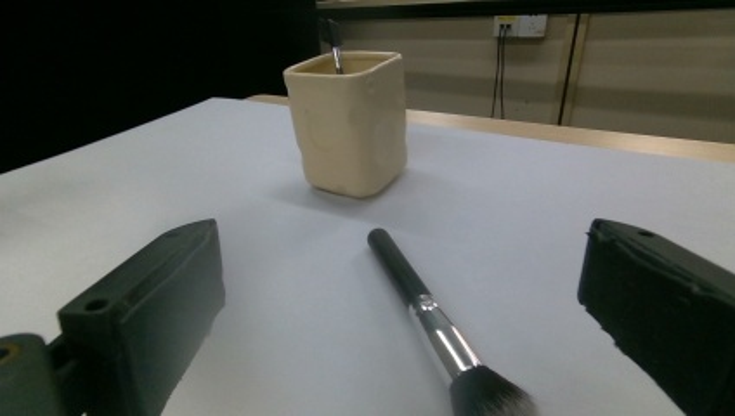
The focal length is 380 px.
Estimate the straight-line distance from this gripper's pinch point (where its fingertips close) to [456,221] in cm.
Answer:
19.0

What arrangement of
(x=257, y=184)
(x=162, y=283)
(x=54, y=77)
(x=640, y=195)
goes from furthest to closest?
(x=54, y=77) → (x=257, y=184) → (x=640, y=195) → (x=162, y=283)

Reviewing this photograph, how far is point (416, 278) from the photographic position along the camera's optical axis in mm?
221

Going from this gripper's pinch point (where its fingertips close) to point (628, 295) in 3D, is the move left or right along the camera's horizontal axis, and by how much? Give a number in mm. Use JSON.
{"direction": "right", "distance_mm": 39}

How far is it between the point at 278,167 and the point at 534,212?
0.851 feet

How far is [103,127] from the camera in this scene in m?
0.943

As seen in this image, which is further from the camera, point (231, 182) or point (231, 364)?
point (231, 182)

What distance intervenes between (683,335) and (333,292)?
19.8cm

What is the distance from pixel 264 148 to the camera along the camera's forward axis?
18.01 inches

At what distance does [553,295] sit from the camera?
220 mm

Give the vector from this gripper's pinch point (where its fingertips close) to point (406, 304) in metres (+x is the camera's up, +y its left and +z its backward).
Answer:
(-0.048, -0.014, -0.100)

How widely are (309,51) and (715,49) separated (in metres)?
1.266

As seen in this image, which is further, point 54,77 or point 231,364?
point 54,77

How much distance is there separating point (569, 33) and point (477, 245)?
1.312 metres

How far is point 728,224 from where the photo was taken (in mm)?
255

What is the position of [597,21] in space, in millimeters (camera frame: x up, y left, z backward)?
(599, -745, -1208)

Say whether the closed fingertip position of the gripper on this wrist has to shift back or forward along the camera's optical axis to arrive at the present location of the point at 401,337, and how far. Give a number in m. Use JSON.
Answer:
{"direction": "forward", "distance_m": 0.094}

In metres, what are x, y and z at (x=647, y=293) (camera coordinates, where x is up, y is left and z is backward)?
(-0.015, -0.048, -0.065)

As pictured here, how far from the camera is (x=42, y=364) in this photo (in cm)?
5.1

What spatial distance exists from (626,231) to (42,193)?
0.534 meters

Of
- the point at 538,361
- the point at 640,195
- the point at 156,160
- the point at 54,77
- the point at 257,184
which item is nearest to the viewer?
the point at 538,361

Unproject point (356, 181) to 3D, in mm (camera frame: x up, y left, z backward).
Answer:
(22, 9, -316)

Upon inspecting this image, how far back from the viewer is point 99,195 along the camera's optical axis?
397mm

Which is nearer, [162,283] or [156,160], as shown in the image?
[162,283]

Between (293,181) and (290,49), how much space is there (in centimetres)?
115.7

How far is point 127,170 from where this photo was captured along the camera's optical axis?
443 millimetres

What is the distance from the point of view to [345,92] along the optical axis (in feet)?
0.903
